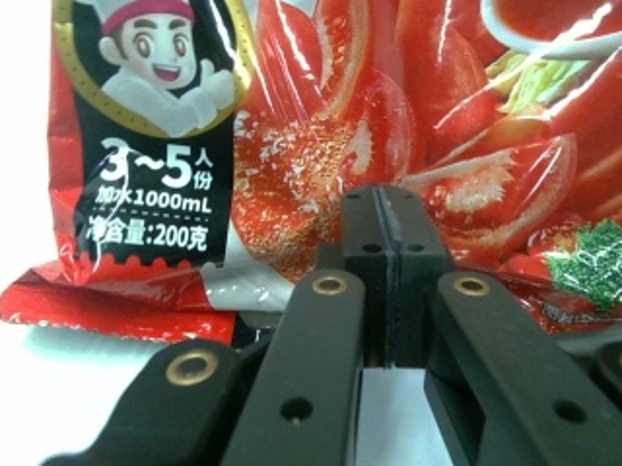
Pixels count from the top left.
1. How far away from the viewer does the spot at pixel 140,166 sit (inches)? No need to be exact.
5 in.
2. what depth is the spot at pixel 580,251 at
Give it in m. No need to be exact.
0.12 m.
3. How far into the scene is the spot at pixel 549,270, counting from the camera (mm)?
109 mm.
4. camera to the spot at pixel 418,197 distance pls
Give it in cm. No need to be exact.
11 cm.
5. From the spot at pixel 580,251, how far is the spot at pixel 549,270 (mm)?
18 mm.
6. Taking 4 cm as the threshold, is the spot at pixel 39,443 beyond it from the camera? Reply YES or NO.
YES.
